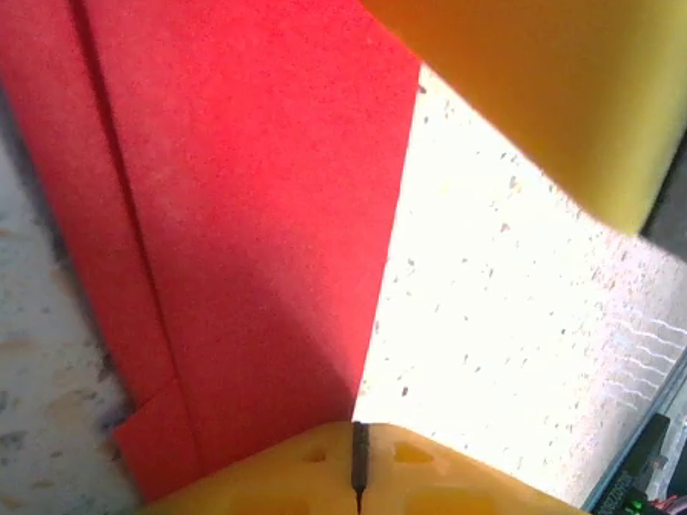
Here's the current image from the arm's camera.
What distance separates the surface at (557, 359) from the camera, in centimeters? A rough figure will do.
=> 18 cm.
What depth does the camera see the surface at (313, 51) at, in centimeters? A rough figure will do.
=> 6 cm.
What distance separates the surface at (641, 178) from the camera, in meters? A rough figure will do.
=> 0.04 m.
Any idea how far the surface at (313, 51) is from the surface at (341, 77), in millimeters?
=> 6 mm.
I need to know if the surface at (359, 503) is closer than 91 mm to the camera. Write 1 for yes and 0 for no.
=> 1
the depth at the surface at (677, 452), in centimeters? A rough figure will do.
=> 59 cm.
